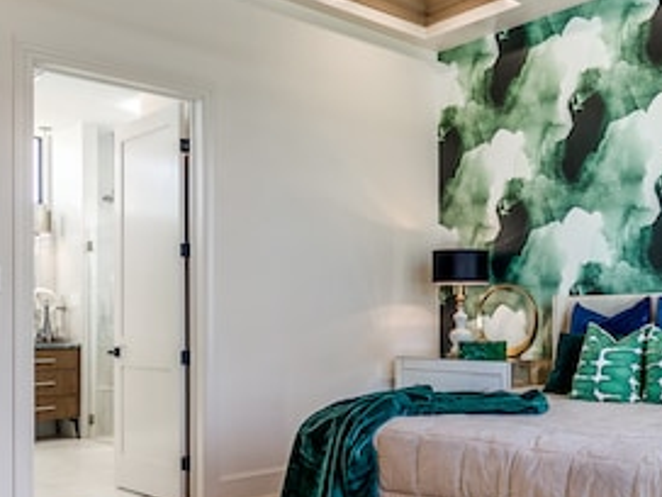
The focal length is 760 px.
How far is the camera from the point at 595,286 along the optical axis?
466 cm

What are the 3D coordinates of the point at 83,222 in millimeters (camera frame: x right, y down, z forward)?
(-2222, -206, 7629)

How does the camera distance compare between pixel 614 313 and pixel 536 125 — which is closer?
pixel 614 313

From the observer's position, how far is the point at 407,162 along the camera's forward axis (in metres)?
5.72

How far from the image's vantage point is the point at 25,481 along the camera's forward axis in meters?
3.93

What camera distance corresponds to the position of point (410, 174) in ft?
18.8

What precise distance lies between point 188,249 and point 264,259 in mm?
445

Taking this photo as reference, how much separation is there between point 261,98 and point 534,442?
312cm

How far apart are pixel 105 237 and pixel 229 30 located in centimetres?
297

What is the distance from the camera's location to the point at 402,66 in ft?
18.8

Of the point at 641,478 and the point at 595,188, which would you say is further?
the point at 595,188

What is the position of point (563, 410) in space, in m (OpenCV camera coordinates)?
(1.03, 0.71, 3.19)

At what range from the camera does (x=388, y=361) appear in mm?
5416

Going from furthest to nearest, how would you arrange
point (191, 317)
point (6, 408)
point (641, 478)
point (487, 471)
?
point (191, 317) → point (6, 408) → point (487, 471) → point (641, 478)

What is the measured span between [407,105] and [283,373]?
222cm

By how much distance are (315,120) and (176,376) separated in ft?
6.09

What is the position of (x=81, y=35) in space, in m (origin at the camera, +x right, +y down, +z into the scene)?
(-1.23, -1.07, 4.27)

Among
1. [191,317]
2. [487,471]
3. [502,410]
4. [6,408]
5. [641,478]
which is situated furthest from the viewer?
[191,317]

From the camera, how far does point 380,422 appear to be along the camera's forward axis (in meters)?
3.07

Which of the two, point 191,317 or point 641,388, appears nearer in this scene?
point 641,388

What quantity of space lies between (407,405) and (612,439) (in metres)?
1.00

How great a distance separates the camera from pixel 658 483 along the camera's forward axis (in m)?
2.01

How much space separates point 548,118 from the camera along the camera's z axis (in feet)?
16.6
